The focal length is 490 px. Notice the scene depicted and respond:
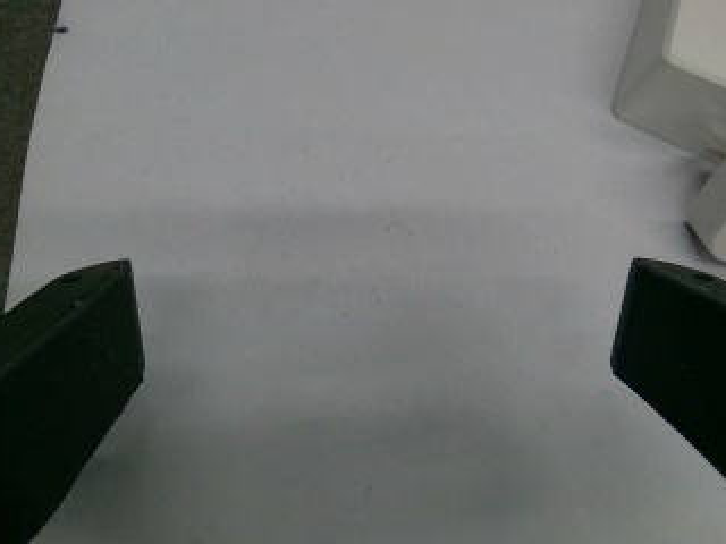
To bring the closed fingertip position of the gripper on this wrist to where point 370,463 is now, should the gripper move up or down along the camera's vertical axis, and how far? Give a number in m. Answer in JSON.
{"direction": "down", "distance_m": 0.040}

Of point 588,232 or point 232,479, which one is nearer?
point 232,479

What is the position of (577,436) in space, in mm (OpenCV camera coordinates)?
(50, 39, 117)

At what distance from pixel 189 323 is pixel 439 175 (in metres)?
0.080

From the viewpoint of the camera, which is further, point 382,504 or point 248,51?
point 248,51

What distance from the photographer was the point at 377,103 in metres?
0.152

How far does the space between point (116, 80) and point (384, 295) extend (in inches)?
3.91

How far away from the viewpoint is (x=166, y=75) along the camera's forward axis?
143 mm

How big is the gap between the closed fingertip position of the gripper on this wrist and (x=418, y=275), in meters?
0.019

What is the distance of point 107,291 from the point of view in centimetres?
7.5

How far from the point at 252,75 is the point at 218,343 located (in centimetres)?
8.5

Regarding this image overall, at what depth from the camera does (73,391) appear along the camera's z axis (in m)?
0.068

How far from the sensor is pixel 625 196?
153 millimetres

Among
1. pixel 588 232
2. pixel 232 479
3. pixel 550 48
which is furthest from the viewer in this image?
pixel 550 48

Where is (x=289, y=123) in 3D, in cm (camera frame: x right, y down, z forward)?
(-2.2, -4.3, 14.3)

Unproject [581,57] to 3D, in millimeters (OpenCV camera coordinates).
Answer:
(78, -77, 179)

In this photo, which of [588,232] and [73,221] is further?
[588,232]

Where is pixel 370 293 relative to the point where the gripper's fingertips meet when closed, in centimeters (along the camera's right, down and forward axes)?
(-0.4, 0.3, 1.2)

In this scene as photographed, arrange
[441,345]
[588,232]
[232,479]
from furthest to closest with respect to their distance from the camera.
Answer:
[588,232], [441,345], [232,479]

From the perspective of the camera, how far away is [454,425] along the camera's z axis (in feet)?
0.372

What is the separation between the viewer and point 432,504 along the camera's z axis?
10.5 cm

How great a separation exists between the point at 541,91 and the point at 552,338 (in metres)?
0.088

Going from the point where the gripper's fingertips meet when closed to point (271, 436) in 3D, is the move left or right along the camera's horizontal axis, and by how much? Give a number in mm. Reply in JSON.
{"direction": "left", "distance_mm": 26}

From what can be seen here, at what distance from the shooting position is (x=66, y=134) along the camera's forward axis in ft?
0.422

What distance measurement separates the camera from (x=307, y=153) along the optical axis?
0.459 feet

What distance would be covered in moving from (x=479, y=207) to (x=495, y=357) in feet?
0.144

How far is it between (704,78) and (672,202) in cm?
3.7
